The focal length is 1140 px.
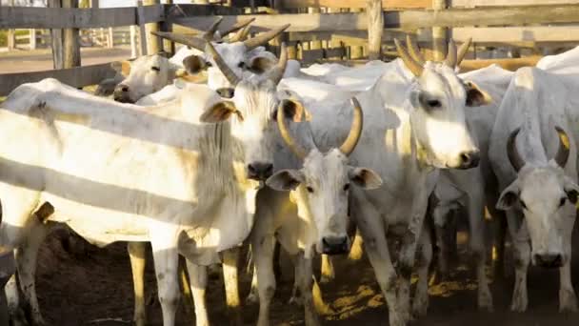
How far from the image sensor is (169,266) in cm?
698

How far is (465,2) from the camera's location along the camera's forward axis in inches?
563

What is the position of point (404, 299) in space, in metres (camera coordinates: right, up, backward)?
(0.79, -0.95, -7.87)

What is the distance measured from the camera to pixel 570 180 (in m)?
7.82

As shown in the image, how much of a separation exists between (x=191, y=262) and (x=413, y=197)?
1557mm

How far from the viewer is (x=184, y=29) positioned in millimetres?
12164

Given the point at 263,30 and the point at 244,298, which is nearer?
the point at 244,298

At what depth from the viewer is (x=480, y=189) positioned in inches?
337

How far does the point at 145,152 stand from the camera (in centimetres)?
712

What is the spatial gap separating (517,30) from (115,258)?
214 inches

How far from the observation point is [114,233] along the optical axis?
7262mm

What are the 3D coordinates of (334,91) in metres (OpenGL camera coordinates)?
(0.34, 0.55, -8.63)

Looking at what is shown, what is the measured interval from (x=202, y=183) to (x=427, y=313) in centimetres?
216

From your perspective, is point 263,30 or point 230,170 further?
point 263,30

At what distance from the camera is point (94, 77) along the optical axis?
10406 mm

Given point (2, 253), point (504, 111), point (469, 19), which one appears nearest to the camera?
point (2, 253)

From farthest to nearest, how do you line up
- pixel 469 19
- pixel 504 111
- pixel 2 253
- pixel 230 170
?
pixel 469 19, pixel 504 111, pixel 230 170, pixel 2 253

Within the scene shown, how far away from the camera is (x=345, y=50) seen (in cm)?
1692

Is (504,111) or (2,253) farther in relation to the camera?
(504,111)

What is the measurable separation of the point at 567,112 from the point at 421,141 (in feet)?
6.49

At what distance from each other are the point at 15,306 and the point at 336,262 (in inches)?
126

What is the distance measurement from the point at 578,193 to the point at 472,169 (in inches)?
36.9

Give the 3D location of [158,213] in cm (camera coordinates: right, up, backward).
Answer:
(-81, -31, -702)
